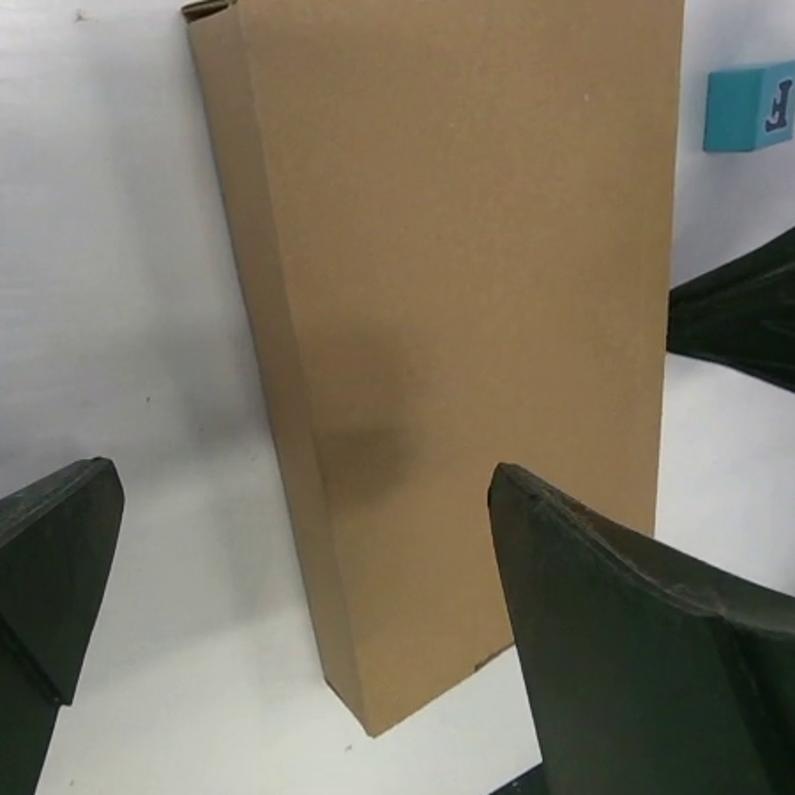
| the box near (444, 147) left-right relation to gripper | right |
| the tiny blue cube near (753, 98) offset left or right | right by 16.0 cm |
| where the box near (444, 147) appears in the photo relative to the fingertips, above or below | above |
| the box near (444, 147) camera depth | 15.6 cm |
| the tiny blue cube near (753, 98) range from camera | 25.0 cm |
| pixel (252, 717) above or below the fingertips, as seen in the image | below |
